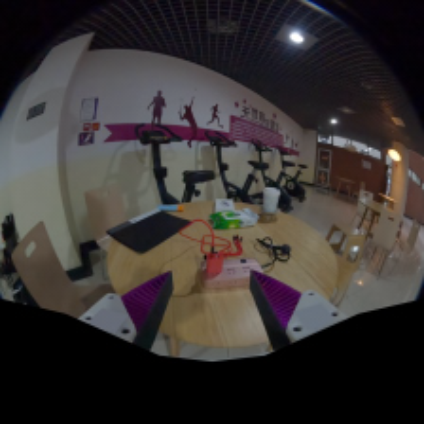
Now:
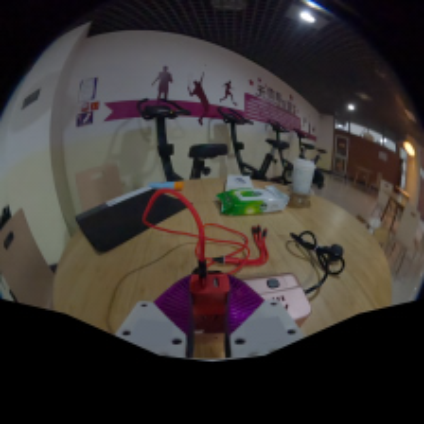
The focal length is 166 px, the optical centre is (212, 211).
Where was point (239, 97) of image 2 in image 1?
[225, 119]
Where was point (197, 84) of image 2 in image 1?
[188, 108]
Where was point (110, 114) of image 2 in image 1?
[110, 136]
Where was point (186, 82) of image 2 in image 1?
[177, 106]
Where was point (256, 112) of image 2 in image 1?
[240, 133]
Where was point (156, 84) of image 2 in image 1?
[150, 108]
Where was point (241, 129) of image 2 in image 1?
[226, 151]
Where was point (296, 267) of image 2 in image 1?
[258, 257]
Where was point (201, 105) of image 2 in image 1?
[190, 128]
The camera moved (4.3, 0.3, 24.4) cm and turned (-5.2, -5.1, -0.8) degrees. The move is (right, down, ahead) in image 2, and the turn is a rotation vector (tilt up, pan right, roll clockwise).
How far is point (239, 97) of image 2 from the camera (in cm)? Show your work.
Same point in image 1: (225, 119)
Lens distortion: too large to triangulate
Depth: about 224.3 cm
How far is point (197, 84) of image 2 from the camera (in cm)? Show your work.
Same point in image 1: (188, 108)
Lens distortion: too large to triangulate
Depth: about 173.9 cm
